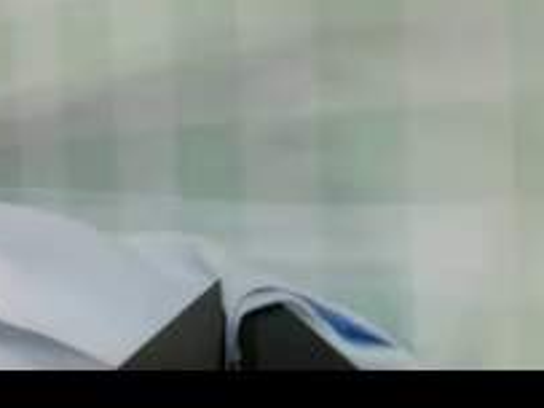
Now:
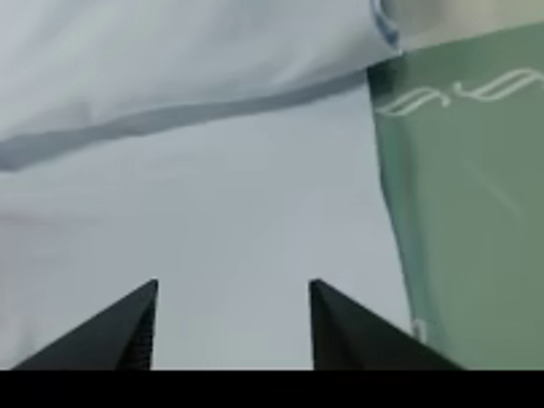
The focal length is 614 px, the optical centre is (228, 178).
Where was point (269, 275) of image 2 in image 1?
out of view
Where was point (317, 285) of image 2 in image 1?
on the gripper
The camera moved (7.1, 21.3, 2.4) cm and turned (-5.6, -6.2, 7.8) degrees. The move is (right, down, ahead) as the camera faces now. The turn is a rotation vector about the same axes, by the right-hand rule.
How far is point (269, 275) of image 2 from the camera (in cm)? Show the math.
In image 1: out of view, so can't triangulate
Estimated depth ≈ 30.5 cm
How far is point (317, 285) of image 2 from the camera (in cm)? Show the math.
In image 1: it moves with the camera, so can't triangulate
Estimated depth ≈ 19.0 cm
